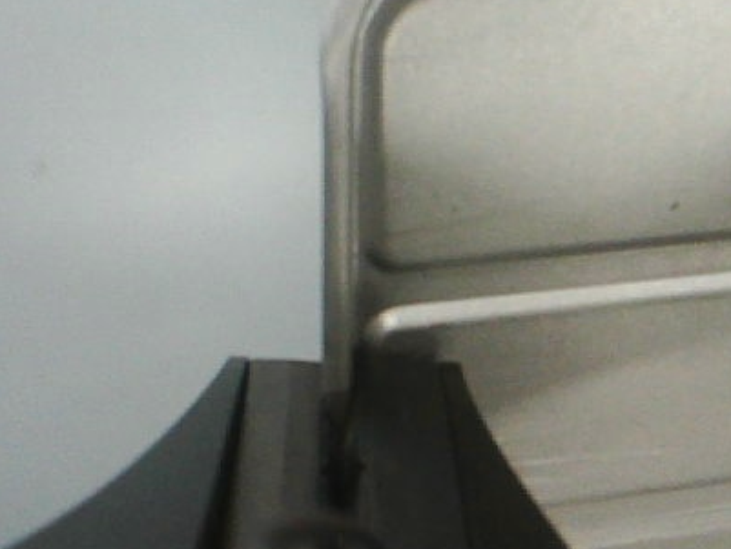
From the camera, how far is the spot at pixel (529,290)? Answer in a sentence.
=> In this image, the depth of the spot at pixel (529,290) is roughly 13.5 centimeters.
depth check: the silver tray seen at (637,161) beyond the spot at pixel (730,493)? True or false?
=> false
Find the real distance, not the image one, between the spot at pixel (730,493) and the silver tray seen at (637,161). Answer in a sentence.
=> The direct distance between the spot at pixel (730,493) and the silver tray seen at (637,161) works out to 7.1 centimeters.
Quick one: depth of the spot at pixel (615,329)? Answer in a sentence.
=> The camera is separated from the spot at pixel (615,329) by 14.7 centimeters.
